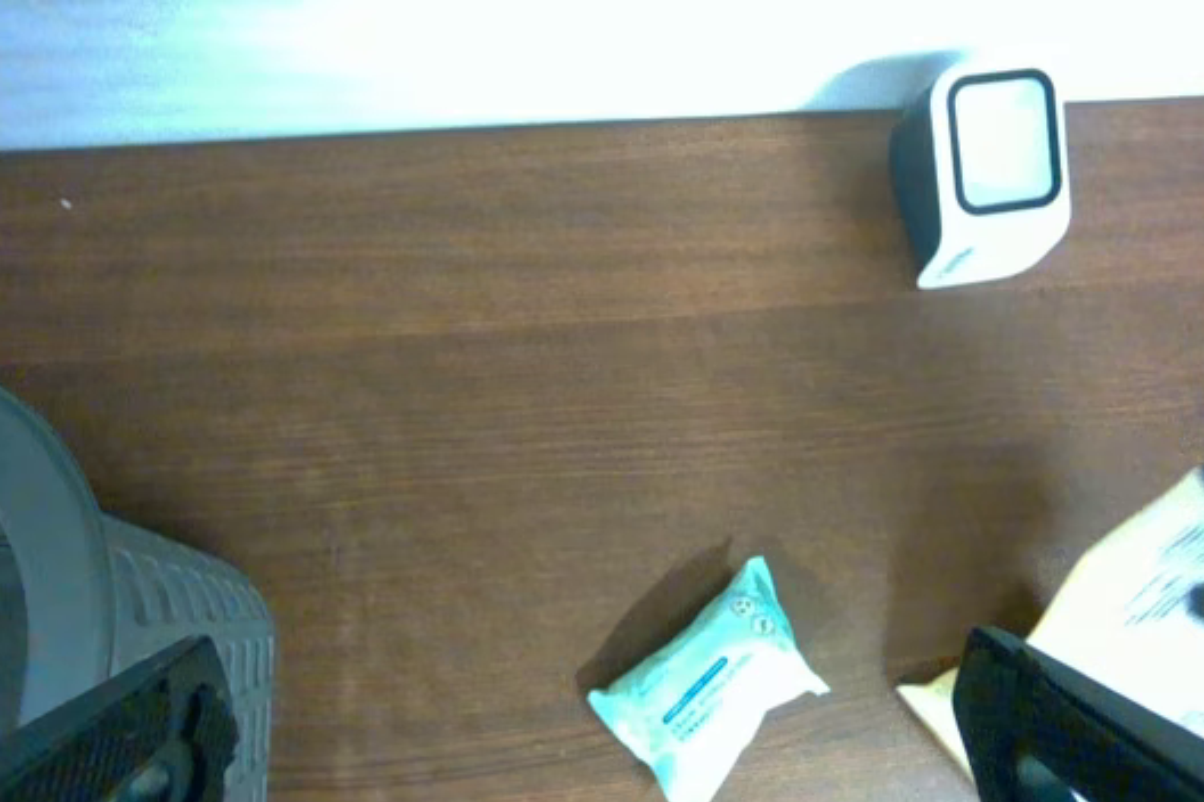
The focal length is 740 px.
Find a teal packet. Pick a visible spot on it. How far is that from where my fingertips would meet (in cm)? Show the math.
Where the fingertips would meet: pixel (592, 674), depth ≈ 9.5 cm
Teal packet: pixel (682, 707), depth ≈ 41.6 cm
Forward = object depth − fingertip depth = 41.6 − 9.5 = 32.1 cm
Right of the fingertips ≈ 4.8 cm
Down from the fingertips ≈ 13.3 cm
Straight-line distance = √(forward² + right² + down²) = √(32.1² + 4.8² + 13.3²) = 35.1 cm
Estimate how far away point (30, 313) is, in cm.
46.8
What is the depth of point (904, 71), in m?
0.498
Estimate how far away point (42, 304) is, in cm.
46.9
